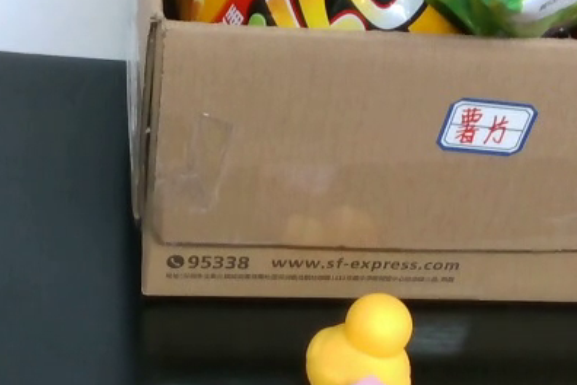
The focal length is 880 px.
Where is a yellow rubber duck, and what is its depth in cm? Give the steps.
Location: (366, 346)
Edges: (309, 346), (405, 346)
Span in pixels = 405 - 309 = 96 px
Real span ≈ 4.3 cm
Distance = focal length × real span / span in pixels = 880 × 4.3 / 96 = 39.4 cm
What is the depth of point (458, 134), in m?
0.39
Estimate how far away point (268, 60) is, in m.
0.35
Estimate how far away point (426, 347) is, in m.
0.44
